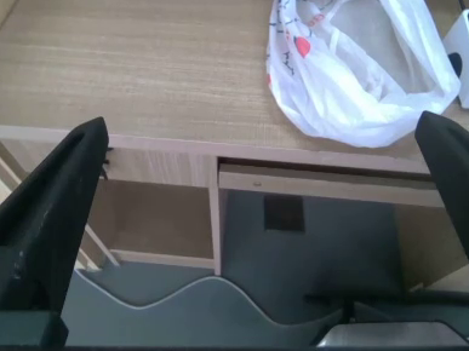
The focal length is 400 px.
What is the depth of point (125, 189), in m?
1.060
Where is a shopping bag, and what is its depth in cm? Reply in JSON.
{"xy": [344, 41], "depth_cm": 52.9}
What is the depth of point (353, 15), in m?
0.567
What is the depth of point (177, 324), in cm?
99.7
